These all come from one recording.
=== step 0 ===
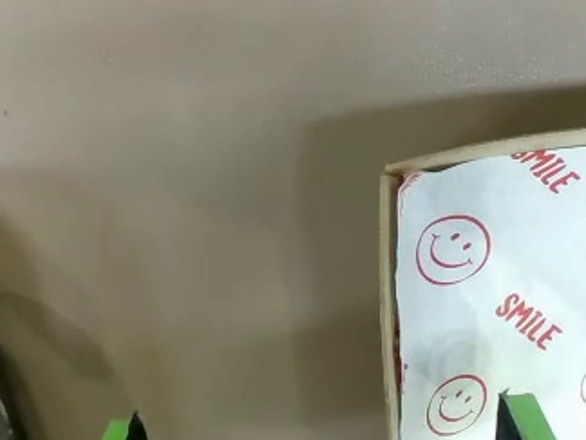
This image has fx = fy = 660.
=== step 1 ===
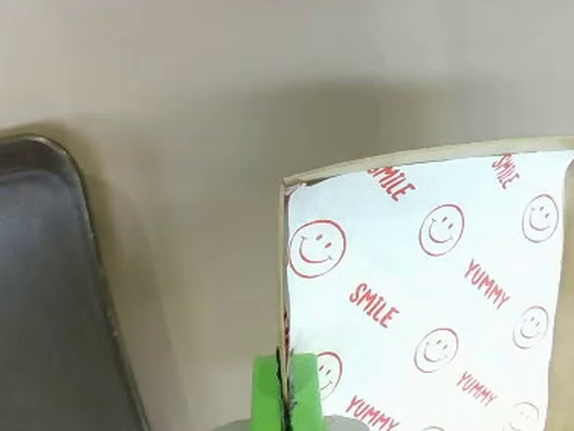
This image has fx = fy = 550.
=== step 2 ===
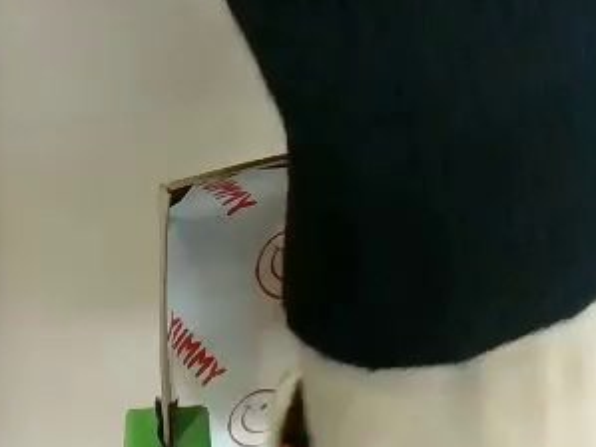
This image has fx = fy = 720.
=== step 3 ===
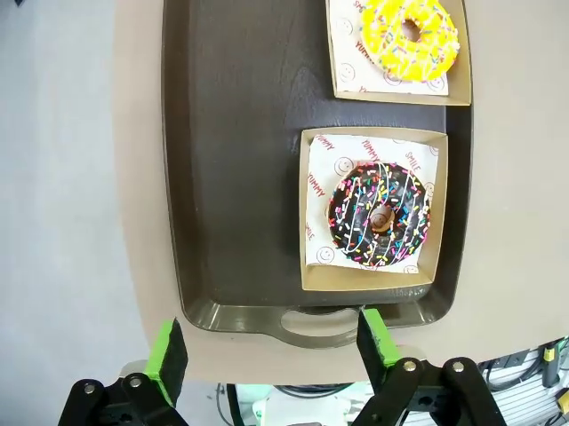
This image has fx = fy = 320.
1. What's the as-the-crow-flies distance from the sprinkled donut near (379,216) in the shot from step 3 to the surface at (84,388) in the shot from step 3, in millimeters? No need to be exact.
247 mm.
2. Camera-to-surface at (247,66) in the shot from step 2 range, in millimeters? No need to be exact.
361 mm.
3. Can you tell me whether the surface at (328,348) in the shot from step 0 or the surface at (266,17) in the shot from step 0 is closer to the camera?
The surface at (266,17) in the shot from step 0.
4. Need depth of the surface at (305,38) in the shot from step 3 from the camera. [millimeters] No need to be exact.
269 mm.
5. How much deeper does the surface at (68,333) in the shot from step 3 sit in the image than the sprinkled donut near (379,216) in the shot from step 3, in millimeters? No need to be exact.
234 mm.
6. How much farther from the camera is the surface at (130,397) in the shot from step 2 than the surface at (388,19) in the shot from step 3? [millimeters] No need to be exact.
171 mm.
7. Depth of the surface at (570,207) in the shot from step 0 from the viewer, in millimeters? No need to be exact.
151 mm.
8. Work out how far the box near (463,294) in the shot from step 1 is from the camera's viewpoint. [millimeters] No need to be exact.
182 mm.
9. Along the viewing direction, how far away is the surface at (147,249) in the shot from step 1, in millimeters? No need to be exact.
297 mm.
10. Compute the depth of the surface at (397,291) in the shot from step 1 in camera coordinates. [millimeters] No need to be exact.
169 mm.
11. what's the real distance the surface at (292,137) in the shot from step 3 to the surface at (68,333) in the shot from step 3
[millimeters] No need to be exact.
556 mm.
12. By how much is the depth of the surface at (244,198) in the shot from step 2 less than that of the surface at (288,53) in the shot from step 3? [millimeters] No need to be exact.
120 mm.
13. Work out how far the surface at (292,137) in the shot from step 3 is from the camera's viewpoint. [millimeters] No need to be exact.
294 mm.
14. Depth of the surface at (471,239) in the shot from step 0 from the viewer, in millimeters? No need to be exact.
153 mm.
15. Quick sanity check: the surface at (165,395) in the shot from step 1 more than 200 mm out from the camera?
Yes.
